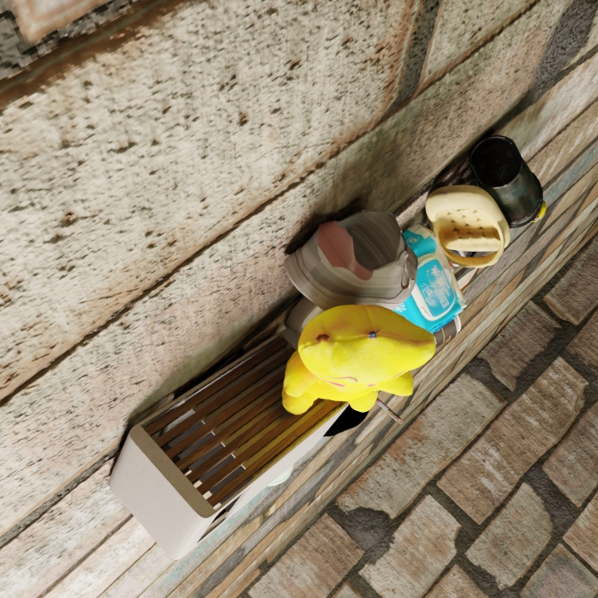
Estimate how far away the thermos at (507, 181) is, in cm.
107.4
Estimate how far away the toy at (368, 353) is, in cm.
76.7
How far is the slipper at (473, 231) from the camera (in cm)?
105.3
